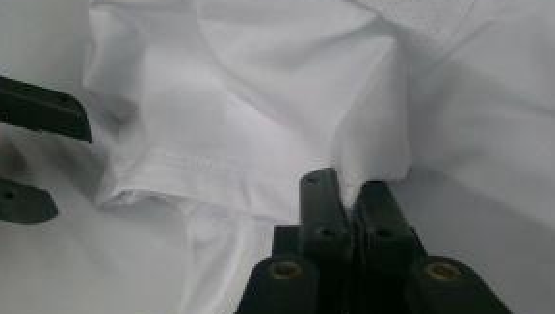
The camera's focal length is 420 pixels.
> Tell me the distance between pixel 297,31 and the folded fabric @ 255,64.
Roughly 18 millimeters.
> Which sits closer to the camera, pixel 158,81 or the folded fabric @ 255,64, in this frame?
The folded fabric @ 255,64.
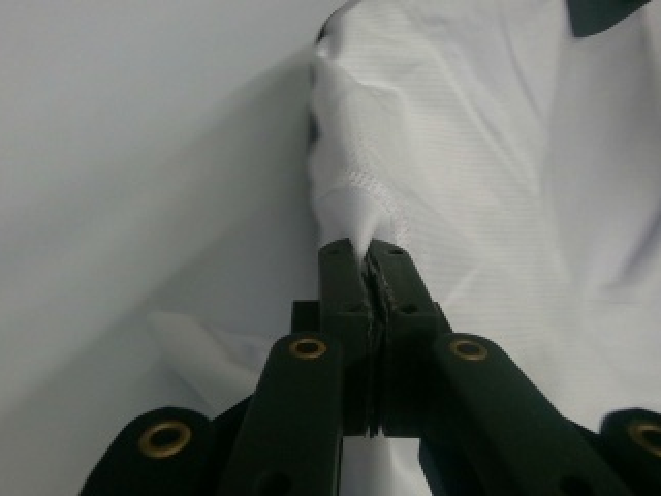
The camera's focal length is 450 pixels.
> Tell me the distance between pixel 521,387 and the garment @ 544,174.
Roughly 220 millimeters.
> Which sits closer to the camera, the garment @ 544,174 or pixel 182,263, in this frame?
Pixel 182,263.
